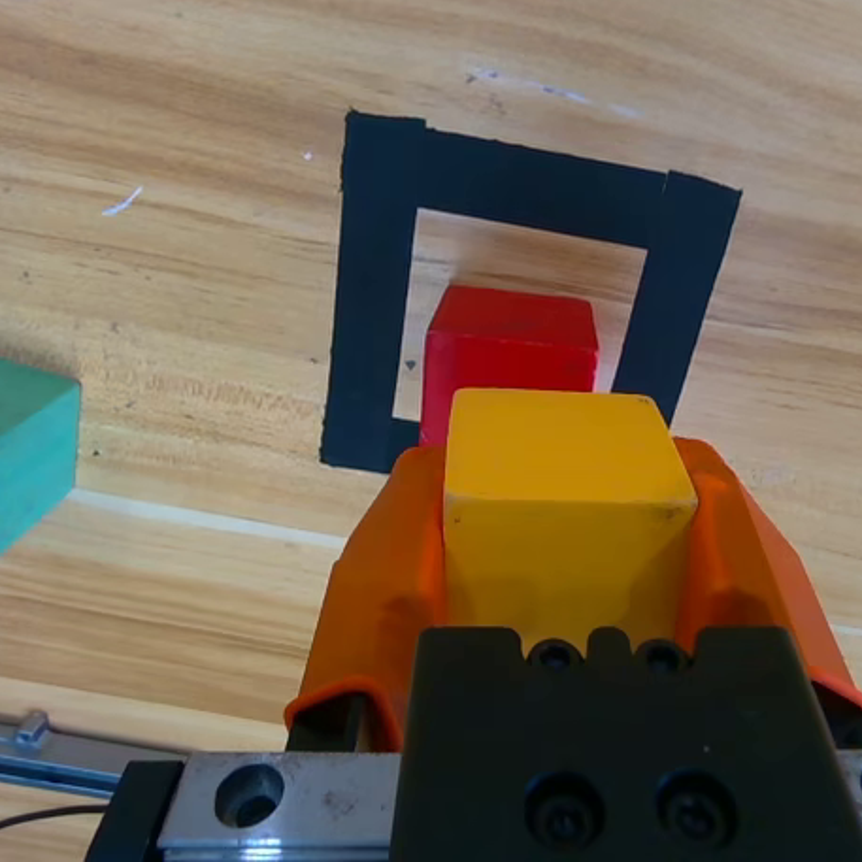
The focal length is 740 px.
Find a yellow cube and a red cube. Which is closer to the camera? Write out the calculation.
Yellow cube: pixel (568, 485), depth ~ 11.7 cm
Red cube: pixel (493, 338), depth ~ 16.9 cm
Comparison: 11.7 < 16.9
Closer: yellow cube
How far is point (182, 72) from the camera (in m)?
0.183
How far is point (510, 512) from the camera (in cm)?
11.4
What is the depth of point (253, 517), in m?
0.240
